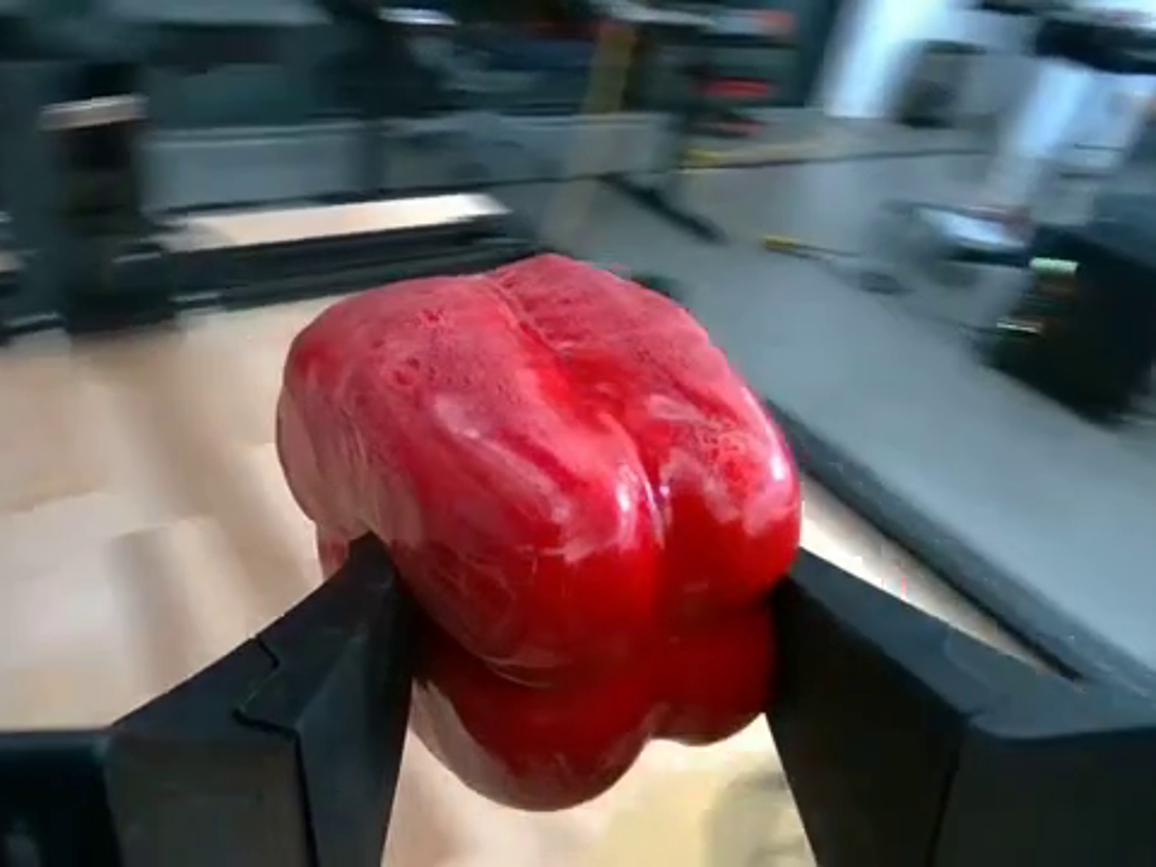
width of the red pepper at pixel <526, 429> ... 4.7cm
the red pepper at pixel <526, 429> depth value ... 8.6cm
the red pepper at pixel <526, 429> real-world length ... 6.6cm
